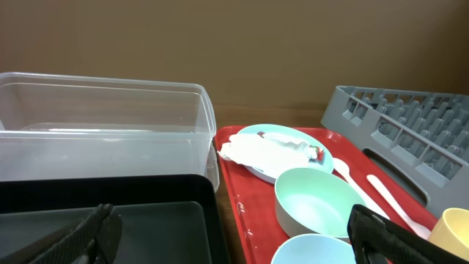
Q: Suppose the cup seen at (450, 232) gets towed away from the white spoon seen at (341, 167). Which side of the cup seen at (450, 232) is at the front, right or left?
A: right
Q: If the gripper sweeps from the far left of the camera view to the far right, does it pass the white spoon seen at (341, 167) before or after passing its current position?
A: after
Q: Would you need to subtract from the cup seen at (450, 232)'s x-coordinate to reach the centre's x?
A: yes
